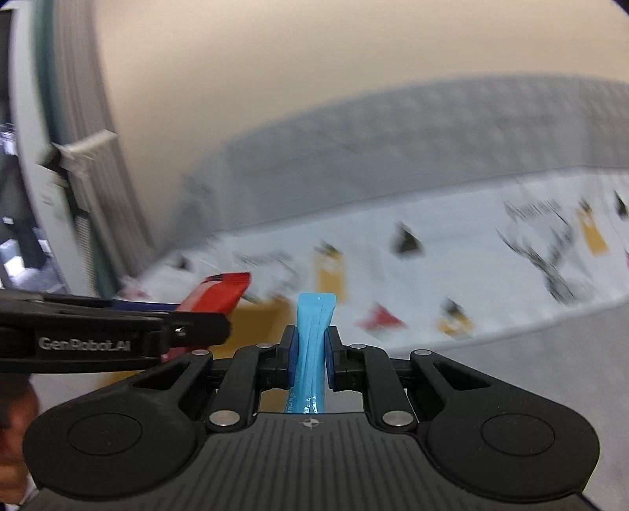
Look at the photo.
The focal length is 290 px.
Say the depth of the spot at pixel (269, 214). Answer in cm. Around 68 centimetres
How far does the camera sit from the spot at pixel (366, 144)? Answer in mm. Around 604 millimetres
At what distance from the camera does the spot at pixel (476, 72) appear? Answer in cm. Around 57 centimetres
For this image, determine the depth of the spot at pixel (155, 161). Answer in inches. Around 38 inches
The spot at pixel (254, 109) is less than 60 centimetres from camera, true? No
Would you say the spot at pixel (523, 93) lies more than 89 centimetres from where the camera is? No
